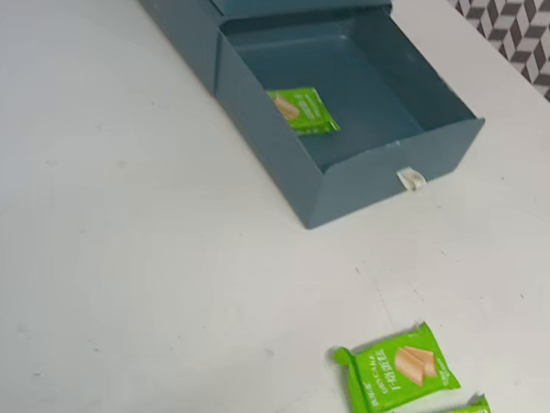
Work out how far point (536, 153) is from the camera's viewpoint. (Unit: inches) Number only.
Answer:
21.6
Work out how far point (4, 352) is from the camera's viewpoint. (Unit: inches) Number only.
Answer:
12.9
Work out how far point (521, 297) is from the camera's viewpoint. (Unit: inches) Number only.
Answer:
16.5
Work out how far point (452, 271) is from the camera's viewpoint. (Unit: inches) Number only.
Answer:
16.7
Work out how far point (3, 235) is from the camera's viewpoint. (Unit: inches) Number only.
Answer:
14.8
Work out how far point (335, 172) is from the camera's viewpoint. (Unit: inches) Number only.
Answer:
15.3
